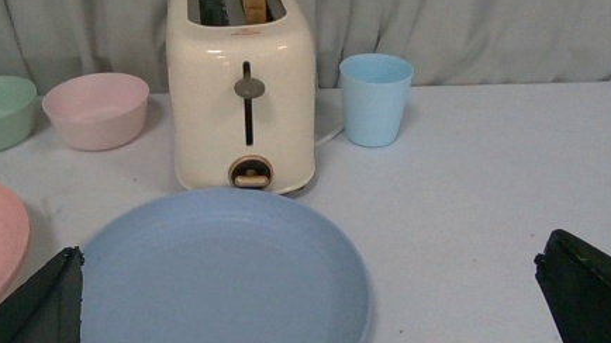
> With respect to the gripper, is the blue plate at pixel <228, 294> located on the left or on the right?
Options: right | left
left
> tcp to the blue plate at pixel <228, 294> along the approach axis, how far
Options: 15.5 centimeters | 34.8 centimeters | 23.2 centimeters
23.2 centimeters
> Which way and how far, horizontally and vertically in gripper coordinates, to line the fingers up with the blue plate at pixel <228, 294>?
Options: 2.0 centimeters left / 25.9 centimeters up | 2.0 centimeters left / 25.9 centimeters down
2.0 centimeters left / 25.9 centimeters down
